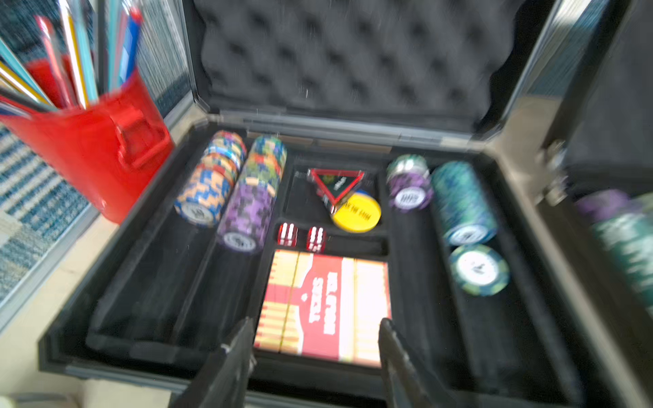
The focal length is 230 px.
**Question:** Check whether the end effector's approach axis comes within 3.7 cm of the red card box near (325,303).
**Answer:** No

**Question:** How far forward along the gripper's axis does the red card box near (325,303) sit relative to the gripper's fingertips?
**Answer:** Around 2.1 in

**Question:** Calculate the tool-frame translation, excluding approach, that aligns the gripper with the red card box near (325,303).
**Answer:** Right: 0.3 in and down: 2.0 in

